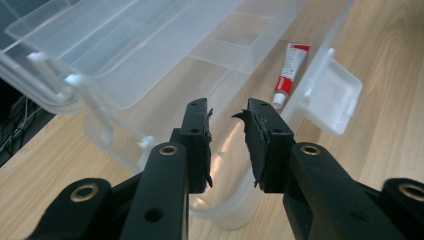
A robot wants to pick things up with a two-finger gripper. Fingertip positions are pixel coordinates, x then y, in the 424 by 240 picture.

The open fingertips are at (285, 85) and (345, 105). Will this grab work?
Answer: Yes

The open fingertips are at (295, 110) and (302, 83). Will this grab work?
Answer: No

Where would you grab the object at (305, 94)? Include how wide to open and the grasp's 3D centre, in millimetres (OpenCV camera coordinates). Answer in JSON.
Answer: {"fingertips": [[284, 95], [378, 88]], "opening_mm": 83, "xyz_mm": [115, -27, 212]}

